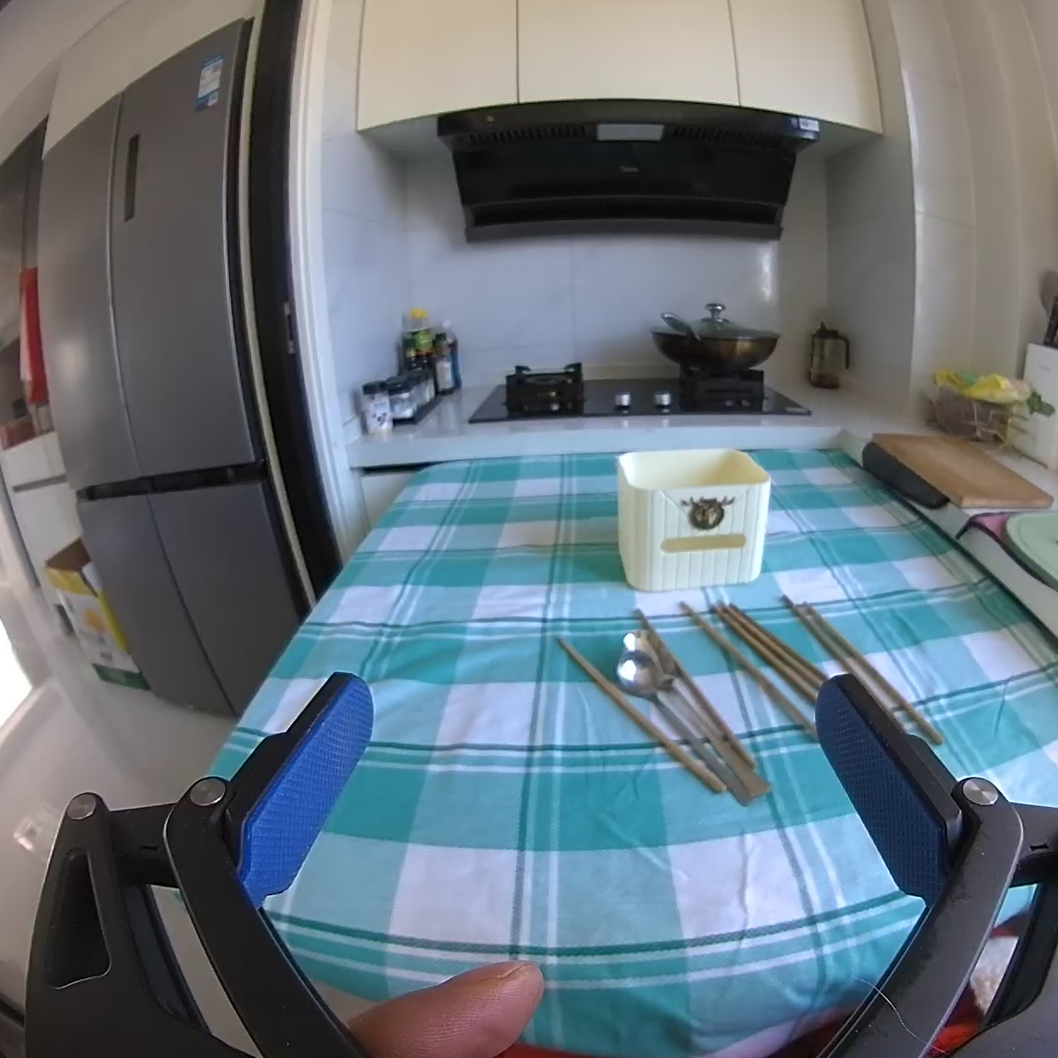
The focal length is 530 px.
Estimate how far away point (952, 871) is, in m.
0.049
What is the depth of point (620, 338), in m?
1.473
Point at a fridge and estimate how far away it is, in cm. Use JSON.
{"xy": [187, 543], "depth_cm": 101.9}
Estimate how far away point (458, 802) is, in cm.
33.9
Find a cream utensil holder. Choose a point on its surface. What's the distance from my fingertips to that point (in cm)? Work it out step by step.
Where the fingertips would meet: at (591, 665), depth: about 13.1 cm
Cream utensil holder: at (689, 512), depth: about 54.9 cm
Ahead = object depth - fingertip depth = 54.9 - 13.1 = 41.8 cm
Right of the fingertips: about 10.2 cm
Down from the fingertips: about -5.1 cm
Straight-line distance = sqrt(ahead^2 + right^2 + down^2) = sqrt(41.8^2 + 10.2^2 + (-5.1)^2) = 43.3 cm
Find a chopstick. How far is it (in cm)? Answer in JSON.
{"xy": [608, 688], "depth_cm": 45.0}
